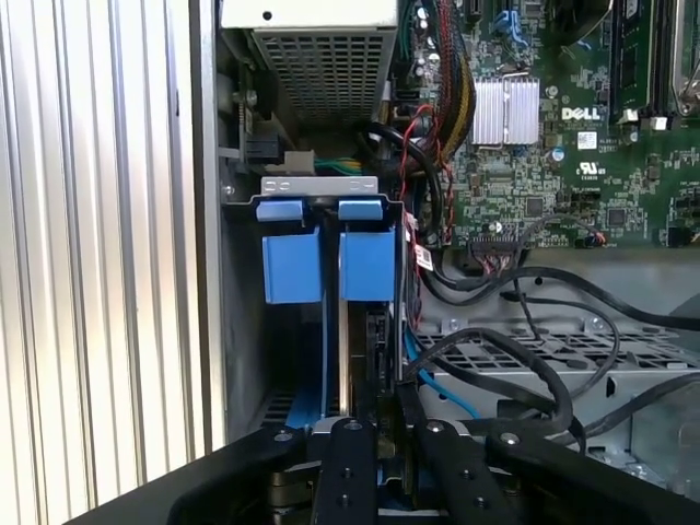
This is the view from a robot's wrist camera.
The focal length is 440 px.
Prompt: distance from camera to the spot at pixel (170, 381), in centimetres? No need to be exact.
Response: Roughly 33 centimetres.

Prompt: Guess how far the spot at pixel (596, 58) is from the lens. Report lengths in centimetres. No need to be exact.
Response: The depth is 29 centimetres.

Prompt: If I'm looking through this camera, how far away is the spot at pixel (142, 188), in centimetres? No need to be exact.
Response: It's 32 centimetres away.

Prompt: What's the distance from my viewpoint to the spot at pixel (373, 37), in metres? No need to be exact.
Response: Approximately 0.16 metres.

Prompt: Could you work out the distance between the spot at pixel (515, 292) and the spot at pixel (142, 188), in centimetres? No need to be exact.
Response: About 28 centimetres apart.

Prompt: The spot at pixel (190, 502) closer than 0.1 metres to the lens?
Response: Yes

